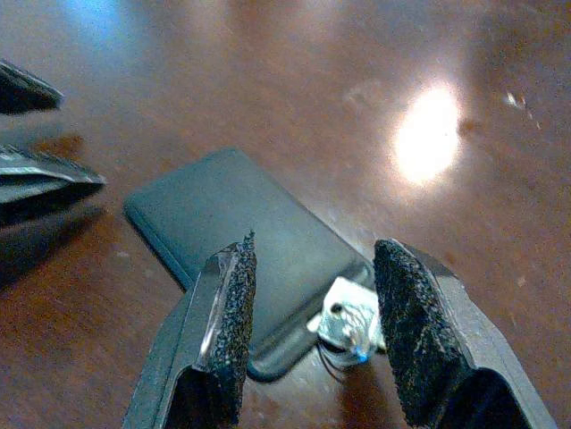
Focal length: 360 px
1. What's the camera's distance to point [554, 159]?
about 19.8 centimeters
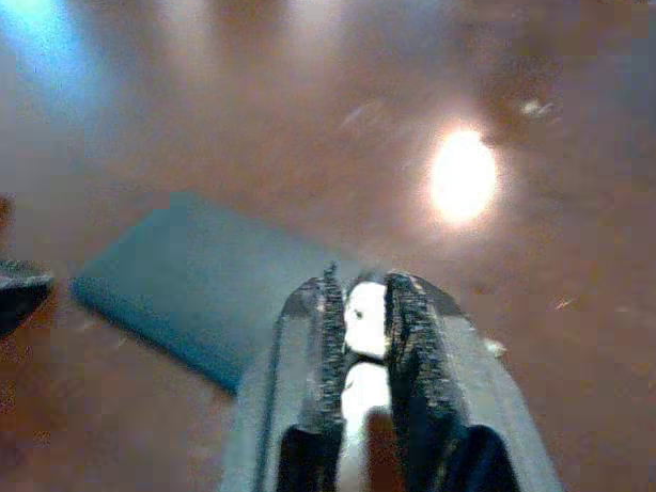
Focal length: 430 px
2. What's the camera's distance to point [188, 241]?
about 17.2 centimeters
